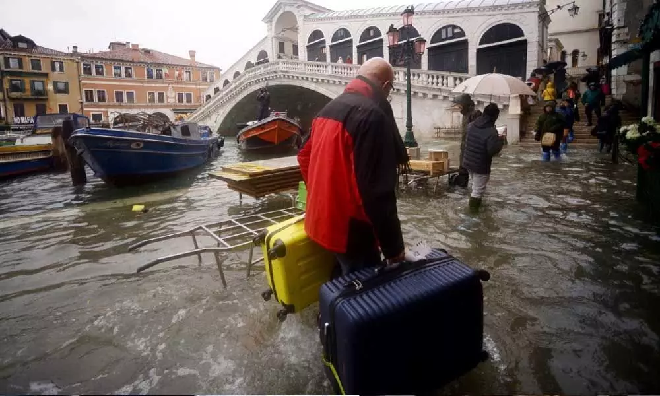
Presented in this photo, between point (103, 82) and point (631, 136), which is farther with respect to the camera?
point (103, 82)

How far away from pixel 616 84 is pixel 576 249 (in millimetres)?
17982

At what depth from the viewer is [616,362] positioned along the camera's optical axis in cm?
237

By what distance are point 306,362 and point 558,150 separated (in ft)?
33.8

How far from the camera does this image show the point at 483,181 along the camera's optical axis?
559 centimetres

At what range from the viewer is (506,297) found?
10.6 ft

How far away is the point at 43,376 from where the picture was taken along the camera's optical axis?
2.55 meters

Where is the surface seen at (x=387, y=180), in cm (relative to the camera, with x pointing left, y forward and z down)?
(-29, 200, -9)

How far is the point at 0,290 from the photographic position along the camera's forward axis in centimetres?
409

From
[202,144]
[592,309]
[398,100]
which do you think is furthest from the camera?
[398,100]

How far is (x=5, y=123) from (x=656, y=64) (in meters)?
33.5

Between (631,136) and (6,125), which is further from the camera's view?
(6,125)

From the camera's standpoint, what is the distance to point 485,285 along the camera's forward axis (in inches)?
136

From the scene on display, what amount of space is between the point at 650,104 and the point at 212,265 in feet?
46.1

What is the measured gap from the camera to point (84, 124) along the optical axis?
17.4 m

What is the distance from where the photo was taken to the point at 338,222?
7.02 feet

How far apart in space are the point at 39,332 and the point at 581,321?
13.5ft

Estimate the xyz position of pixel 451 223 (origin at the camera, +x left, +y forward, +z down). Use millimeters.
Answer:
(-1667, 5391, 348)

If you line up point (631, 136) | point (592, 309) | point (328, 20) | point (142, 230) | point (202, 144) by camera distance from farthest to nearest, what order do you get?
point (328, 20), point (202, 144), point (142, 230), point (631, 136), point (592, 309)

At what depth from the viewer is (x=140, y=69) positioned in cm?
4450

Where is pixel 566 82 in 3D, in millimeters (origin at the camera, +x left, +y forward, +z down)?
(-15079, 25094, -7382)

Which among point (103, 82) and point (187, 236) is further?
point (103, 82)

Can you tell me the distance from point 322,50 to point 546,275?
32.0 metres
